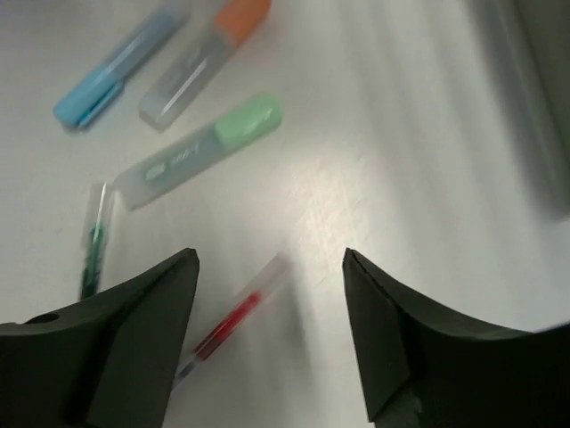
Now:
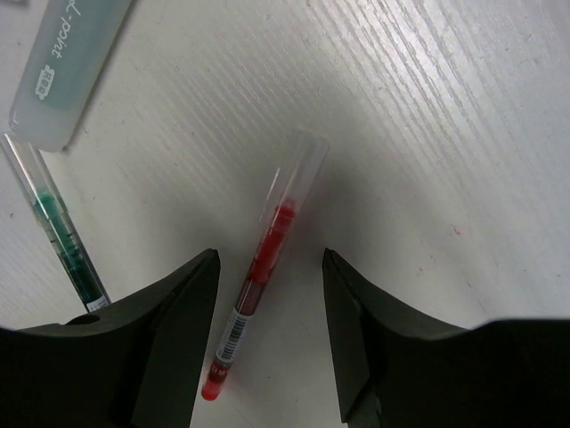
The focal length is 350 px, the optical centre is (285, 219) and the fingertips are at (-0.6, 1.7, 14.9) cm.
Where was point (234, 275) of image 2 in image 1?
[202, 328]
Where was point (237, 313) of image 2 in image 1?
[192, 357]
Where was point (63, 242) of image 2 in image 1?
[93, 263]
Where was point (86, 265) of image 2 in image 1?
[96, 284]
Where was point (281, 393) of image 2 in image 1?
out of view
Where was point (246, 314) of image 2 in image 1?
[201, 357]
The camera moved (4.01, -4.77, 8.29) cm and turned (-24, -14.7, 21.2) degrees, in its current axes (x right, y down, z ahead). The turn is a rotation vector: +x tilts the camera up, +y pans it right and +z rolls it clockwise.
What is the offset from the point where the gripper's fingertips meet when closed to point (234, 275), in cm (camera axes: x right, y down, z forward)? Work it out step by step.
Same point in image 1: (202, 328)
Lens distortion: small
Corrected for the turn = (202, 328) rotated by (24, 14.7, -21.2) degrees = (310, 185)
Parallax in y = 185 - 275 = -90 px
Pixels from centre = 185 - 219 = -34 px
Depth = (focal length × move down - pixels from centre × move ahead) / parallax = (350 × (-4.77) - (-34) × 8.29) / (-90) = (-1669.5 - (-281.86)) / (-90) = -1387.64 / (-90) = 15.4 cm
Right of the camera = (x - centre x) × depth / focal length = (234 - 285) × 15.4 / 350 = -2.2 cm
Down from the camera = (y - centre y) × depth / focal length = (275 - 219) × 15.4 / 350 = 2.5 cm
From the fingertips = (right, down, depth) - fingertips = (-2.2, 2.5, 15.4) - (-0.6, 1.7, 14.9) = (-1.6, 0.8, 0.5) cm
Between the fingers? yes
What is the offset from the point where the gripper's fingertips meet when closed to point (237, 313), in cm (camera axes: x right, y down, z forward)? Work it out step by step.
Same point in image 1: (192, 357)
Lens distortion: small
Corrected for the turn = (192, 357) rotated by (24, 14.7, -21.2) degrees = (311, 211)
Parallax in y = 211 - 313 = -102 px
Pixels from centre = 211 - 219 = -8 px
Depth = (focal length × move down - pixels from centre × move ahead) / parallax = (350 × (-4.77) - (-8) × 8.29) / (-102) = (-1669.5 - (-66.32)) / (-102) = -1603.18 / (-102) = 15.7 cm
Right of the camera = (x - centre x) × depth / focal length = (237 - 285) × 15.7 / 350 = -2.2 cm
Down from the camera = (y - centre y) × depth / focal length = (313 - 219) × 15.7 / 350 = 4.2 cm
From the fingertips = (right, down, depth) - fingertips = (-2.2, 4.2, 15.7) - (-0.6, 1.7, 14.9) = (-1.6, 2.5, 0.8) cm
Between the fingers? no
